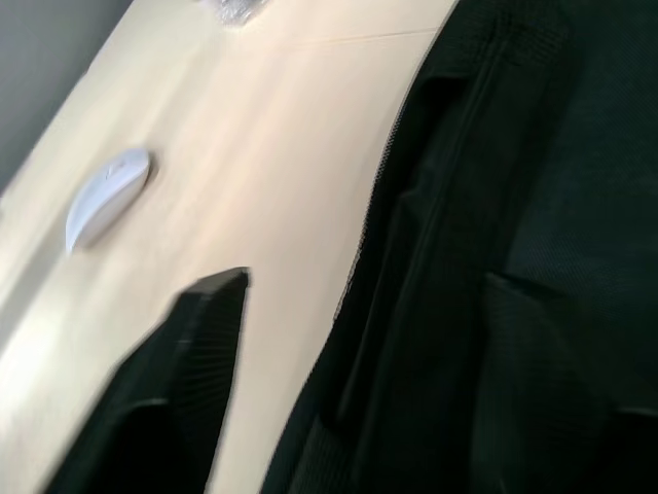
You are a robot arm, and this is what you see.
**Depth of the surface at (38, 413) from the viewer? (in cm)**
27.5 cm

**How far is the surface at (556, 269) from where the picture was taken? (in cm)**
9.7 cm

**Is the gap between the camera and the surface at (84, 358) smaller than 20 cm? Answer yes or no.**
No

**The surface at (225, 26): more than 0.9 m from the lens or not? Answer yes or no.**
No

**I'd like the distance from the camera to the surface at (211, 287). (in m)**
0.085 m

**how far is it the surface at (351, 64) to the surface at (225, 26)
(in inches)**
8.1 in

